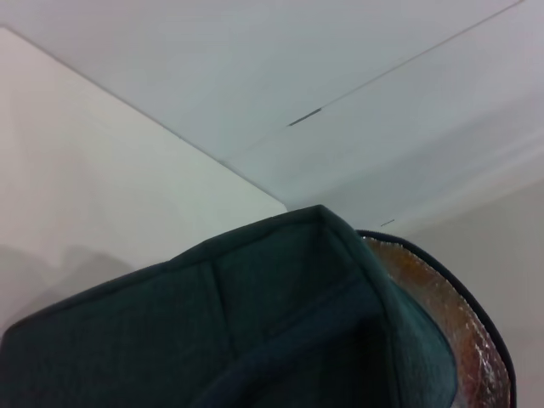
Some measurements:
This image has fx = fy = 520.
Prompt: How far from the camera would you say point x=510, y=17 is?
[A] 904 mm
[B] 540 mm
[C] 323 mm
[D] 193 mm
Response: [B]

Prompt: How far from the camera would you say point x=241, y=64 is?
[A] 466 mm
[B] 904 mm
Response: [A]

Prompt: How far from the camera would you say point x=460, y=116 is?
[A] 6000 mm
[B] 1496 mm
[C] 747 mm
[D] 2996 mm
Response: [C]

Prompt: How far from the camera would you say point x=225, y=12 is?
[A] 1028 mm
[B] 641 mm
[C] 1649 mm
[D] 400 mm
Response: [D]

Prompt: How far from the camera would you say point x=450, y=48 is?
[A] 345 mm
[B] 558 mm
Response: [B]

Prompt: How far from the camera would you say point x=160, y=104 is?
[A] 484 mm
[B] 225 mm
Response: [A]

